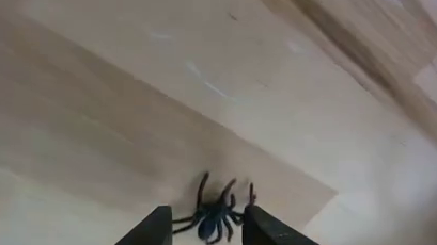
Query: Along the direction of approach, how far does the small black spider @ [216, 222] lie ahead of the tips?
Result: Approximately 1.4 cm
